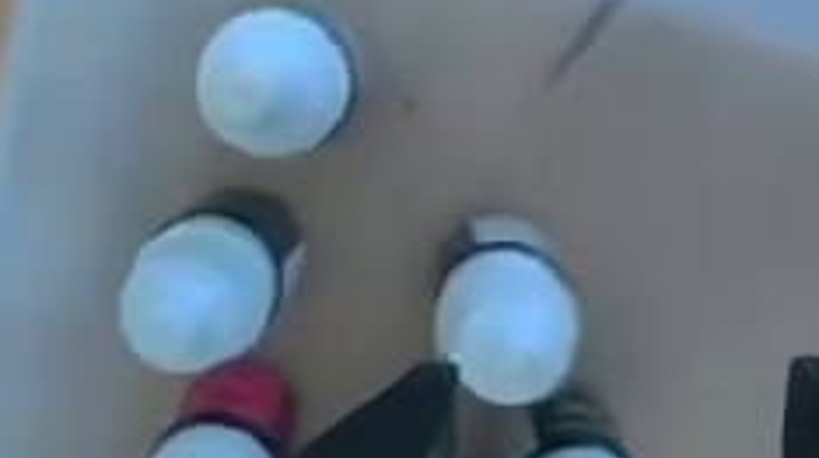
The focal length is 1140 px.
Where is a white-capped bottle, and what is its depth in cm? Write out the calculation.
Position in the image: (512, 323)
Edges: (435, 309), (579, 309)
Size in pixels = 579 - 435 = 144 px
Actual size ≈ 1.7 cm
Depth = focal length × actual size / size in pixels = 1140 × 1.7 / 144 = 13.5 cm
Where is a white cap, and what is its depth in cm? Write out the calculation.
Position in the image: (278, 64)
Edges: (274, 8), (274, 155)
Size in pixels = 155 - 8 = 147 px
Actual size ≈ 1.8 cm
Depth = focal length × actual size / size in pixels = 1140 × 1.8 / 147 = 14.0 cm
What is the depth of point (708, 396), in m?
0.181
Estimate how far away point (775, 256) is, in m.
0.178
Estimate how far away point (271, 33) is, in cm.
13.2
